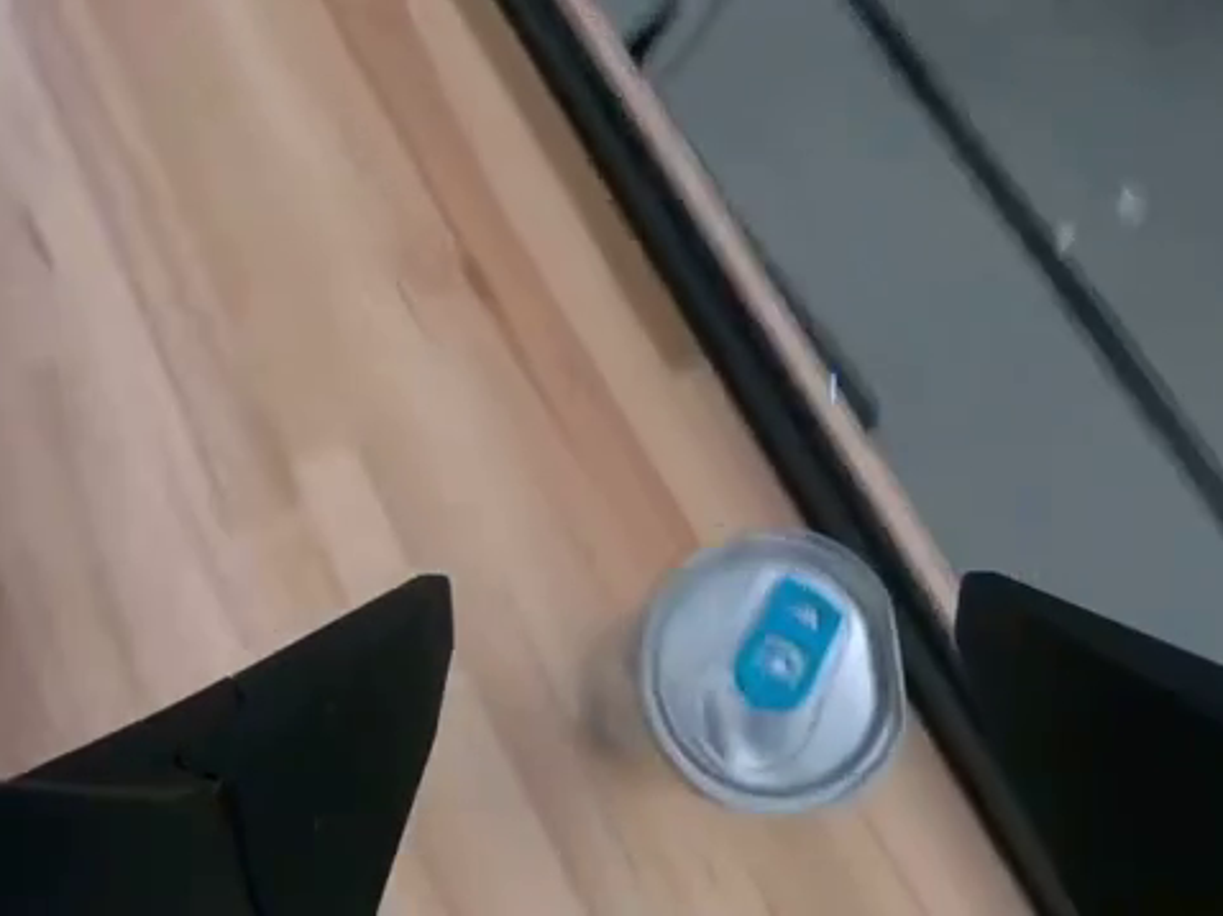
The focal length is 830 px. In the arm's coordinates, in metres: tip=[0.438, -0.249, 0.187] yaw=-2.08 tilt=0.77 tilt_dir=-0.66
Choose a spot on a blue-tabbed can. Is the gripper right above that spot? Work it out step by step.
Blue-tabbed can: pixel (771, 671)
Going straight down, the gripper lands at: (651, 664)
Gap right in the picture ≈ 0.022 m
Gap up in the picture ≈ -0.001 m
Picture right, in the arm's axes = (cos(yaw), sin(yaw)) = (cos(-2.08), sin(-2.08)) = (-0.487, -0.873)
Picture up, in the arm's axes = (-sin(yaw), cos(yaw)) = (0.873, -0.487)
Move = gap right × picture right + gap up × picture up = 0.022 × (-0.487, -0.873) + (-0.001) × (0.873, -0.487) = (-0.012, -0.019) m
Goal = tip + move = (0.438, -0.249) + (-0.012, -0.019) = (0.426, -0.268) m
Length of the move = √((-0.012)² + (-0.019)²) = 0.022 m
Lined up (within 0.02 m)? 0.022 ≥ 0.02, so no
